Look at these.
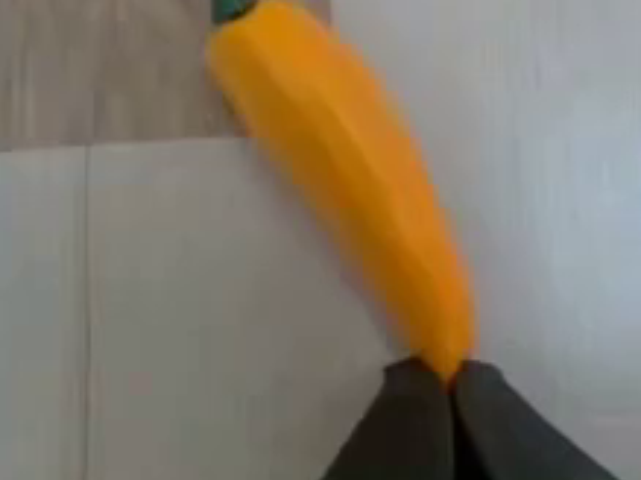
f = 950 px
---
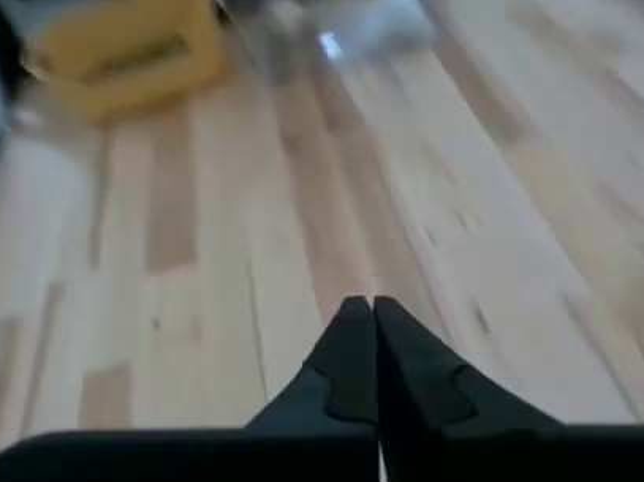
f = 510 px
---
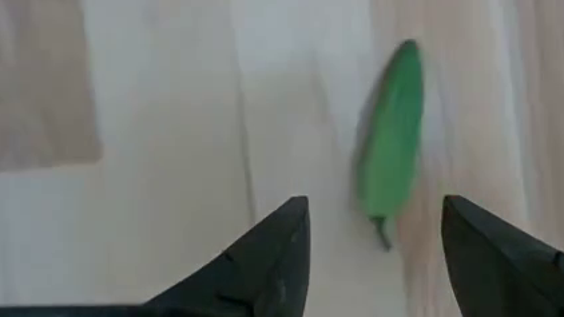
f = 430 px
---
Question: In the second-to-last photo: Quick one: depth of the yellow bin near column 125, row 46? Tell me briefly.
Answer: Maybe 63.8 centimeters.

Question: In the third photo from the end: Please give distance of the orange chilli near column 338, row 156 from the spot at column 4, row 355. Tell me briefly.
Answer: About 4.7 centimeters.

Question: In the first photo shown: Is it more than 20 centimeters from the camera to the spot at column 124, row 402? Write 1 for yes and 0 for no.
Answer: 0

